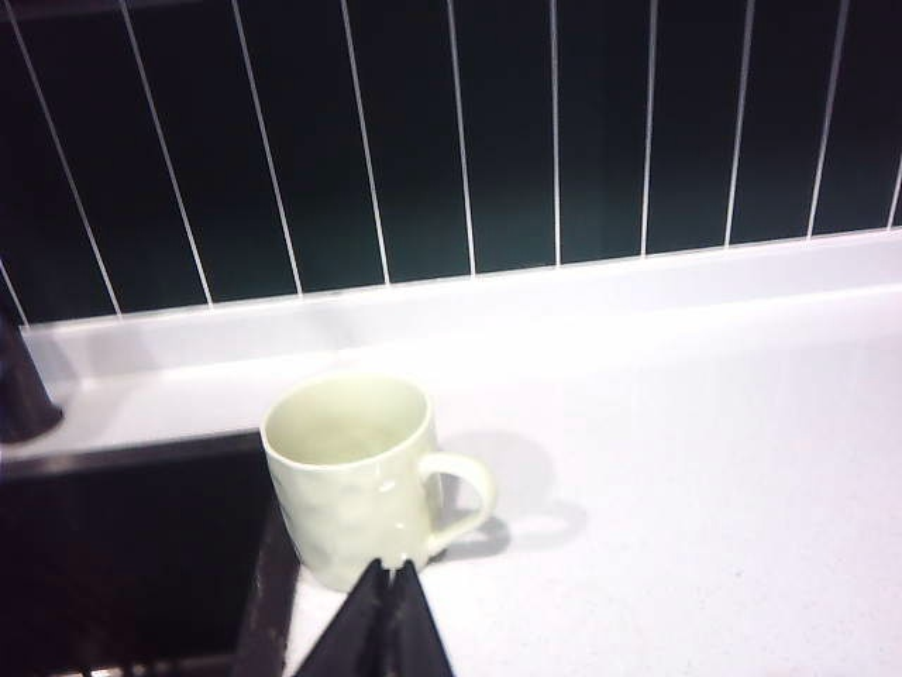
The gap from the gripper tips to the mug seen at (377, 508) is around 22 cm.
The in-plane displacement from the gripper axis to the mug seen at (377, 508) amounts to 3 cm to the left and 15 cm down.
